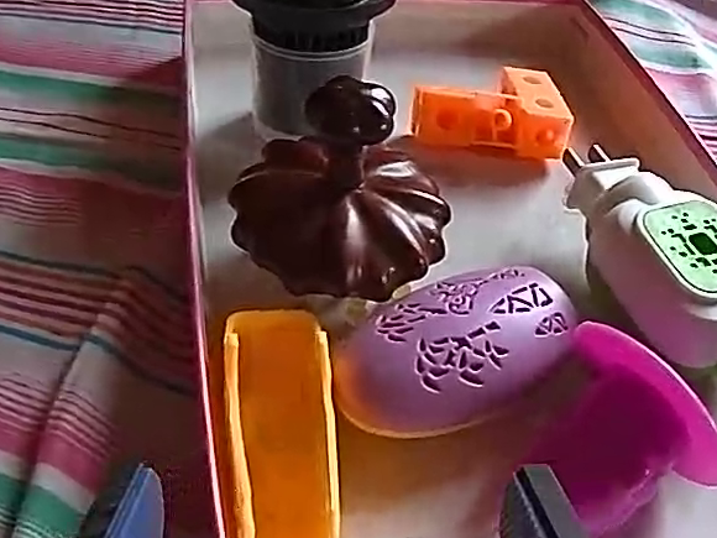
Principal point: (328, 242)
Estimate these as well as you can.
How many mm is the white-green plug from the camera along each axis? The axes are x right, y down, z forward; give signed x, y, z. (101, -6, 201)
Compute the position of the magenta funnel relative to the camera in mm. Axis convention: x right, y down, z forward. (73, 38, 167)
Estimate the offset from the camera to the brown fluted lid in mm, expressed along x right, y down, z forward. (3, -17, 206)
where is the black cup relative to the camera? answer as x, y, z in mm, using x right, y down, z forward. (-4, -83, 232)
